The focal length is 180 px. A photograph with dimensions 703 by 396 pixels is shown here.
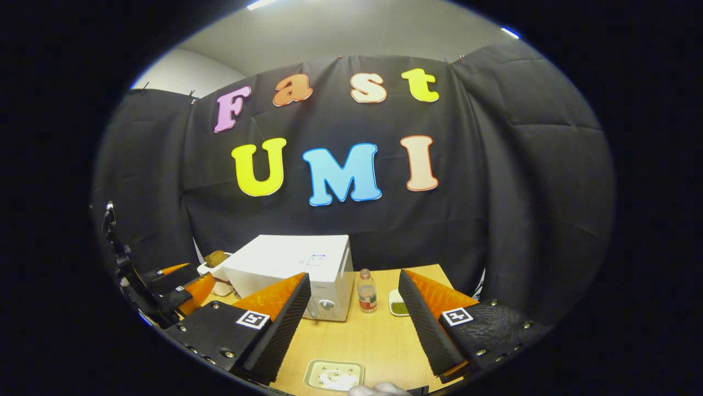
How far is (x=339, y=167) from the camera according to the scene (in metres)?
0.811

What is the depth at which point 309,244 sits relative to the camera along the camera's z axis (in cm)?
59.6

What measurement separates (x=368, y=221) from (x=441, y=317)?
2.572 ft

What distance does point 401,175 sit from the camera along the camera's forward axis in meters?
0.809

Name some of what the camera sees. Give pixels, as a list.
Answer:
- small tray [334,375]

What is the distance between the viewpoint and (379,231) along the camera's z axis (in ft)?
2.796

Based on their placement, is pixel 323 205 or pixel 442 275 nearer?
pixel 442 275

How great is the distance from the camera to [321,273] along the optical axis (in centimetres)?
42.0

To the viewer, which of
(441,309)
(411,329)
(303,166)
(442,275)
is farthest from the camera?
(303,166)

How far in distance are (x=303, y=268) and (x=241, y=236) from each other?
669 millimetres

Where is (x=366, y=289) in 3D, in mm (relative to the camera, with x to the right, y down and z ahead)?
(40, 293, 465)

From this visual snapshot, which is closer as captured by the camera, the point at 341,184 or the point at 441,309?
the point at 441,309

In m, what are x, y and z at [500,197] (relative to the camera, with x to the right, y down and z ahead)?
(0.650, -0.021, 0.572)

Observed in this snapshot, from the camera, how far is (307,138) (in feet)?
2.581

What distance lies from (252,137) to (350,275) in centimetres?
89.8

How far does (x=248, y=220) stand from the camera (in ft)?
2.794

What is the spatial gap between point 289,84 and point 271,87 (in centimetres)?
11.7

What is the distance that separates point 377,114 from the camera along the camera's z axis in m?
0.766
